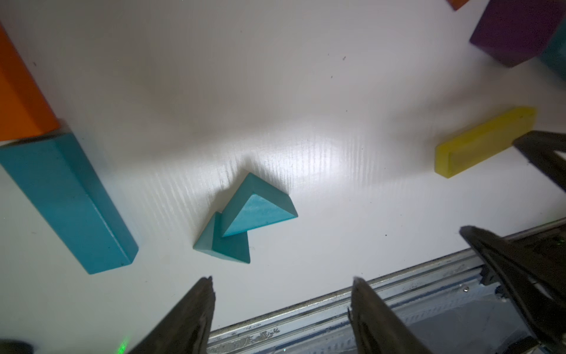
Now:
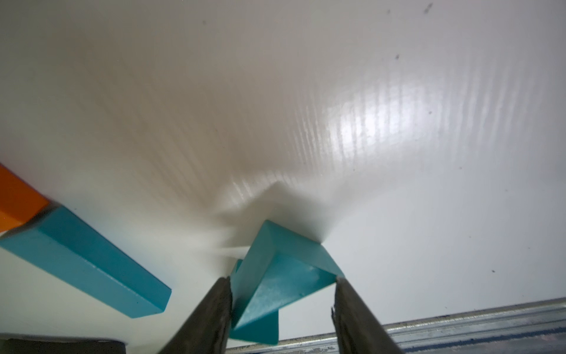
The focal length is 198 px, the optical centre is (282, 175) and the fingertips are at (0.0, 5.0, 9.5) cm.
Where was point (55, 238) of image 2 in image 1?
[63, 155]
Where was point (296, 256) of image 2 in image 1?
[267, 198]
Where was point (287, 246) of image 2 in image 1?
[262, 190]
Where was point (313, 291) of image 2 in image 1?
[276, 221]
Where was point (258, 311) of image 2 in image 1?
[238, 227]
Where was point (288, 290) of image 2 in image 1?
[259, 218]
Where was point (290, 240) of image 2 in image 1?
[265, 187]
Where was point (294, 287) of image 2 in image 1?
[264, 217]
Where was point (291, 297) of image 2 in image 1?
[260, 223]
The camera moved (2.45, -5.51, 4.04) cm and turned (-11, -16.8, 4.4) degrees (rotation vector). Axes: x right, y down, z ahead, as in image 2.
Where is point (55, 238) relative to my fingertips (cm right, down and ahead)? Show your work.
Match in image 1: (63, 155)
Lens distortion: small
Corrected for the turn = (63, 155) rotated by (11, 16.8, -4.4) degrees = (157, 136)
Parallax in x = 157 − 55 = 102 px
Pixels from centre = 157 − 282 = -125 px
Depth = (focal length × move right − pixels from centre × move ahead) / parallax = (198 × 2.45 − (-125) × 4.04) / 102 = (485.1 − (-505)) / 102 = 990.1 / 102 = 9.7 cm
Right of the camera ≈ -11.2 cm
Down from the camera ≈ 2.9 cm
From the fingertips = (right, down, depth) − fingertips = (-11.2, 2.9, 9.7) − (0.0, 5.0, 9.5) = (-11.2, -2.1, 0.2) cm
Is that point where the fingertips would close? no
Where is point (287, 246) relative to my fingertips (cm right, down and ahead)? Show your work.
Match in image 1: (262, 190)
Lens distortion: small
Corrected for the turn = (262, 190) rotated by (11, 16.8, -4.4) degrees = (321, 151)
Parallax in y = 151 − 246 = -95 px
Pixels from centre = 151 − 175 = -24 px
Depth = (focal length × move down − pixels from centre × move ahead) / parallax = (198 × (-5.51) − (-24) × 4.04) / (-95) = (-1090.98 − (-96.96)) / (-95) = -994.02 / (-95) = 10.5 cm
Right of the camera ≈ 0.3 cm
Down from the camera ≈ 3.5 cm
From the fingertips = (right, down, depth) − fingertips = (0.3, 3.5, 10.5) − (0.0, 5.0, 9.5) = (0.3, -1.5, 1.0) cm
Is that point where the fingertips would close? no
